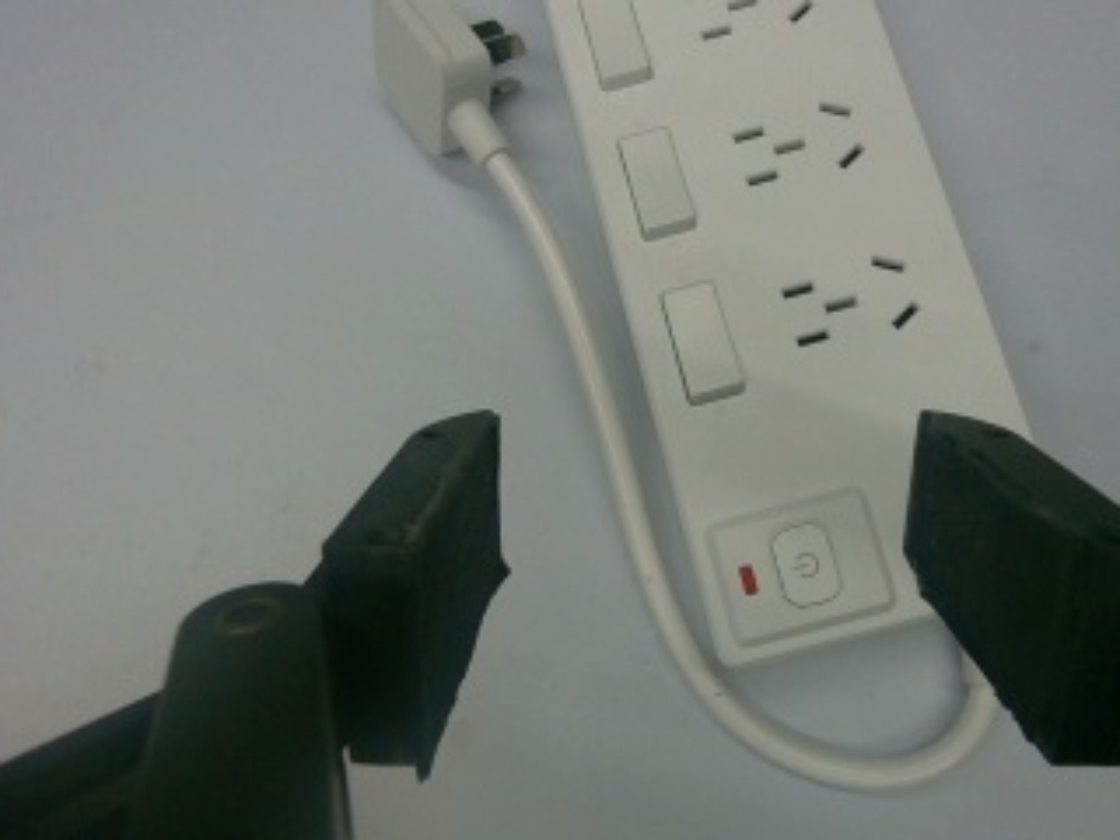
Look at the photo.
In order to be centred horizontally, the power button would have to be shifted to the left.
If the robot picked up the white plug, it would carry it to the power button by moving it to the right in the frame.
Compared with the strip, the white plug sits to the left in the photo.
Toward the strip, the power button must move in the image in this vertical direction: up.
